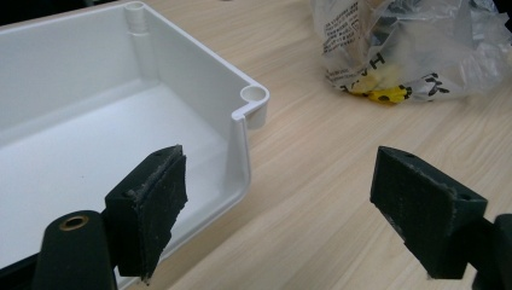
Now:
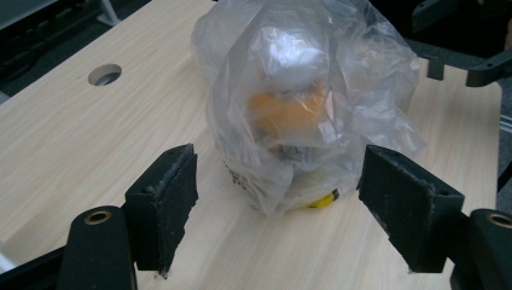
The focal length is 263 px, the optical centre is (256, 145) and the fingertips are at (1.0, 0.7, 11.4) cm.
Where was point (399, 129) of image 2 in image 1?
[483, 54]
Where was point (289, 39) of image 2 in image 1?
out of view
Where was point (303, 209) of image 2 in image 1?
[374, 99]
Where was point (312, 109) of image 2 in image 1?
out of view
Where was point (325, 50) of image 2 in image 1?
out of view
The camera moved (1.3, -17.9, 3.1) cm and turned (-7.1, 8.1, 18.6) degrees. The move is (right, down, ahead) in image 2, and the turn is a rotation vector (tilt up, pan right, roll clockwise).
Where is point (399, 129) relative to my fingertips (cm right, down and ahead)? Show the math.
In image 1: (483, 54)
Lens distortion: small
With the camera's turn undone = (483, 54) rotated by (7.1, -8.1, -18.6) degrees = (395, -34)
Disparity in y = -34 - 129 = -163 px
Pixels from centre = -34 - 145 = -179 px
Depth = (focal length * move down - pixels from centre * move ahead) / disparity = (263 * (-17.9) - (-179) * 3.1) / (-163) = (-4707.7 - (-554.9)) / (-163) = -4152.8 / (-163) = 25.5 cm
Right of the camera = (x - centre x) * depth / focal length = (399 - 256) * 25.5 / 263 = 13.9 cm
Down from the camera = (y - centre y) * depth / focal length = (129 - 145) * 25.5 / 263 = -1.6 cm
From the fingertips = (right, down, depth) - fingertips = (13.9, -1.6, 25.5) - (1.0, 0.7, 11.4) = (12.9, -2.3, 14.1) cm
Would the fingertips close on that exact spot? no
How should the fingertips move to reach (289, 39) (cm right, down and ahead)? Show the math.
In image 1: out of view, so can't triangulate
Estimated depth: about 15.2 cm
Right of the camera = (x - centre x) * depth / focal length = (289 - 256) * 15.2 / 263 = 1.9 cm
Down from the camera = (y - centre y) * depth / focal length = (39 - 145) * 15.2 / 263 = -6.1 cm
From the fingertips = (right, down, depth) - fingertips = (1.9, -6.1, 15.2) - (1.0, 0.7, 11.4) = (0.9, -6.8, 3.8) cm
Would the fingertips close on that exact spot? no
